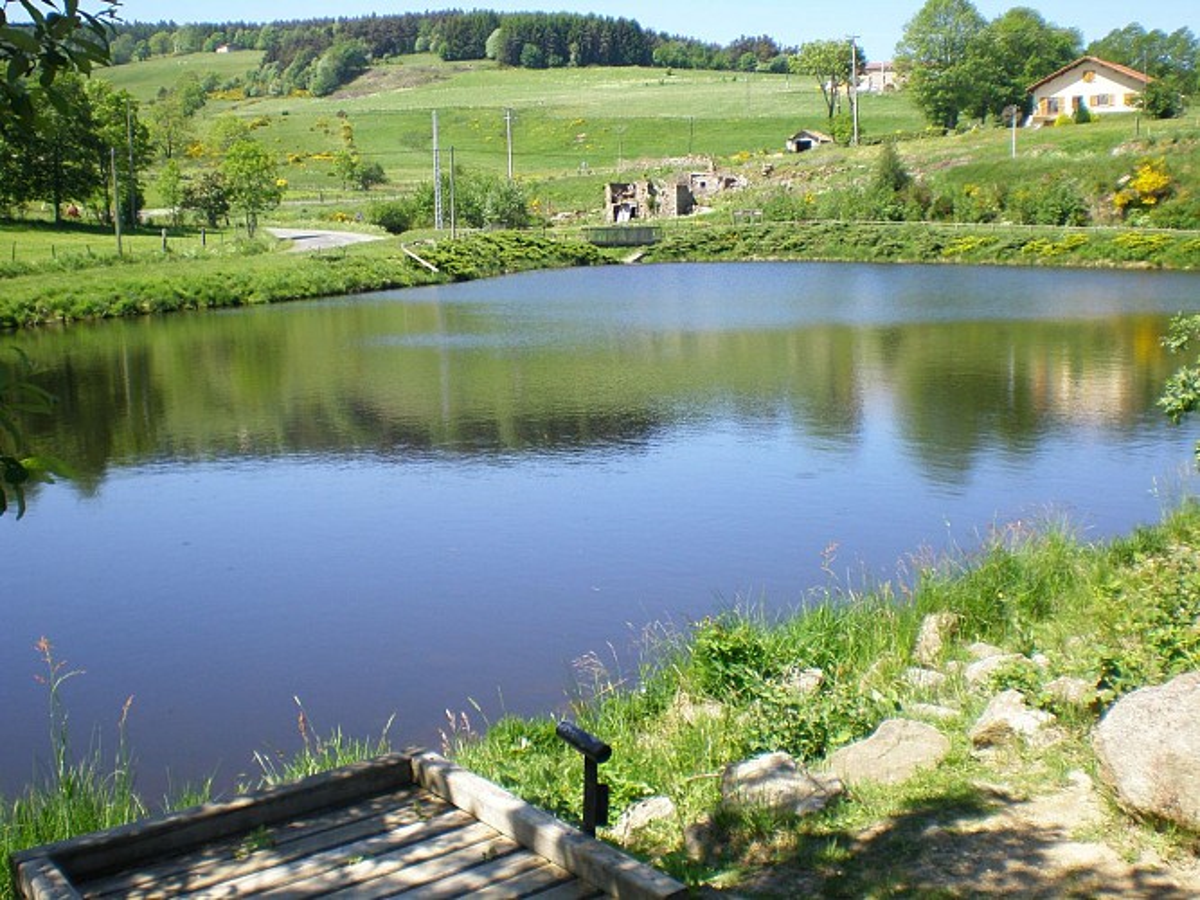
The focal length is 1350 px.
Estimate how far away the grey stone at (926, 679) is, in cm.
825.0
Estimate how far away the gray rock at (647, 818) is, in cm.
653.1
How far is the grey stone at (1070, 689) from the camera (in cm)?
704.9
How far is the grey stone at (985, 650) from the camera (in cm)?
881.2
